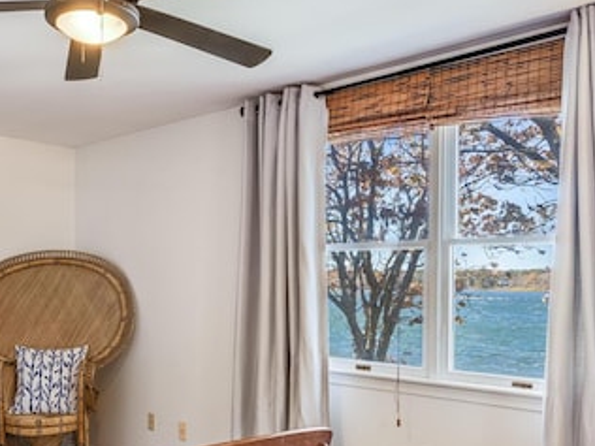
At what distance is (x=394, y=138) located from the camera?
3.25 m

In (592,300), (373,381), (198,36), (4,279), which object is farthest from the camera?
(4,279)

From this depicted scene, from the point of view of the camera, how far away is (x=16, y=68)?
112 inches

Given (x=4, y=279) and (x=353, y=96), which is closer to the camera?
(x=353, y=96)

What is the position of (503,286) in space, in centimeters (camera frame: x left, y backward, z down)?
(-85, -289, 28)

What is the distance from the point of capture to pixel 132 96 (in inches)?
134

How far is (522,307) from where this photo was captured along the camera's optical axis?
283 centimetres

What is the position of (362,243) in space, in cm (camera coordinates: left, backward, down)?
(-31, -330, 11)

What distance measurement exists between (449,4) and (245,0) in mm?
738

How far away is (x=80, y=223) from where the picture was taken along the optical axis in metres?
4.56

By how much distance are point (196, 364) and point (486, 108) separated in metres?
2.11

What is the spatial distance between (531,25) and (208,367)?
2354 millimetres

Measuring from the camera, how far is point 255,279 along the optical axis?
134 inches

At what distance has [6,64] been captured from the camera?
2.80 meters

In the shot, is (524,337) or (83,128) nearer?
(524,337)

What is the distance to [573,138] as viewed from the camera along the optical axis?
256 cm

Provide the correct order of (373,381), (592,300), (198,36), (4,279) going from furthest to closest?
(4,279), (373,381), (592,300), (198,36)

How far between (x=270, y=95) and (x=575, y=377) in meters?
1.94

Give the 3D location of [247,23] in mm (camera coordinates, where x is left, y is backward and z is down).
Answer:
(206, -2529, -761)

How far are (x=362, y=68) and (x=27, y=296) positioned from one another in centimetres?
255

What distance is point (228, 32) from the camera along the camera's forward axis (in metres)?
2.61

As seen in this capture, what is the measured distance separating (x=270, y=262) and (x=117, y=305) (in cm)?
137

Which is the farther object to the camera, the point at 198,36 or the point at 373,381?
the point at 373,381
